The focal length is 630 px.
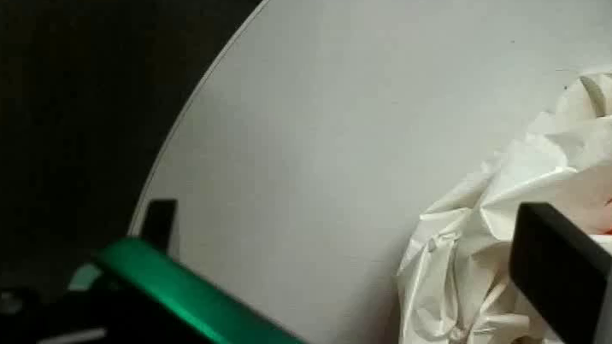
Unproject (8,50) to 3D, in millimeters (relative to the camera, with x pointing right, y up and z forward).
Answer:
(-723, 295, 1444)

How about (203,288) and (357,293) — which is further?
(357,293)

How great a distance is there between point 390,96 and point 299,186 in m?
0.086

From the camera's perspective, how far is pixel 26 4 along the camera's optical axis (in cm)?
141.0

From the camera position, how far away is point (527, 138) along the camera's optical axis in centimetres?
39.7

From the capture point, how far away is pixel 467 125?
425 millimetres

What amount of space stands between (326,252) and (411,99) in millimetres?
123

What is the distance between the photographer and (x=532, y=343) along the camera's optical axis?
1.234 feet

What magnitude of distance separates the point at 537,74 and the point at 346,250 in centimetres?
17.0

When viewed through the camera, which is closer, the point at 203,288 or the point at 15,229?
the point at 203,288

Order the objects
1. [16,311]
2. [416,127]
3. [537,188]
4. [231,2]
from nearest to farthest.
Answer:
[16,311] → [537,188] → [416,127] → [231,2]

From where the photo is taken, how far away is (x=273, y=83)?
410mm

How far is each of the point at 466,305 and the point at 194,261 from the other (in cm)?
18.4

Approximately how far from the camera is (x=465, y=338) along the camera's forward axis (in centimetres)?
38.4

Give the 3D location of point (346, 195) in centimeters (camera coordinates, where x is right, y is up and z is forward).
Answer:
(2.7, -1.6, 43.9)

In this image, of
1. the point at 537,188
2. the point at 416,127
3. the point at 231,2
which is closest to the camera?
the point at 537,188

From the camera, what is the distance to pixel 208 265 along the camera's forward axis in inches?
17.73

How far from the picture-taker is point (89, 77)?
147.9 cm

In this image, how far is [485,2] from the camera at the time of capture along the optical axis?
0.399 metres

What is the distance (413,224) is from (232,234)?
126 millimetres

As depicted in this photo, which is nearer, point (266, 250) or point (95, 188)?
point (266, 250)

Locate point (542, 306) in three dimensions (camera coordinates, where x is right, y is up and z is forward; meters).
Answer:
(0.055, -0.032, 0.159)

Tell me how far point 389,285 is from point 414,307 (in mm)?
78
